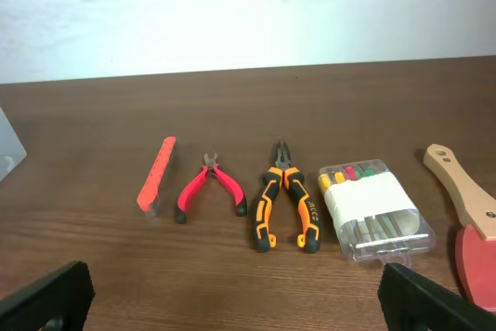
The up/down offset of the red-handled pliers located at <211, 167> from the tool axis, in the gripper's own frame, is 81 mm down.
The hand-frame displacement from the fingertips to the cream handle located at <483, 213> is 218 mm right, 75 mm down and 150 mm forward.
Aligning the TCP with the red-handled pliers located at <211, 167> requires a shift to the left.
